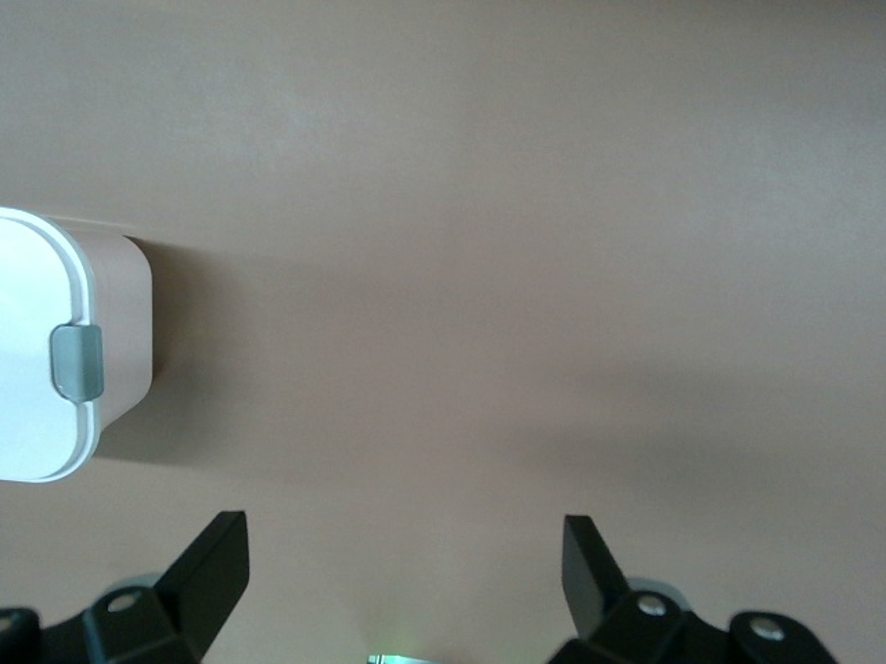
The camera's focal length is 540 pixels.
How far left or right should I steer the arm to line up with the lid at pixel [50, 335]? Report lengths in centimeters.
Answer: Around 30.8 cm to the left.
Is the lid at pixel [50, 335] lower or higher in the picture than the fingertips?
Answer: In the picture, the lid at pixel [50, 335] appears higher than the fingertips.
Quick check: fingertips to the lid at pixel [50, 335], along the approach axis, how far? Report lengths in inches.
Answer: Around 10.8 in forward.
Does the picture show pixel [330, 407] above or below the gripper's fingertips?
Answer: Pixel [330, 407] appears above the gripper's fingertips in the picture.
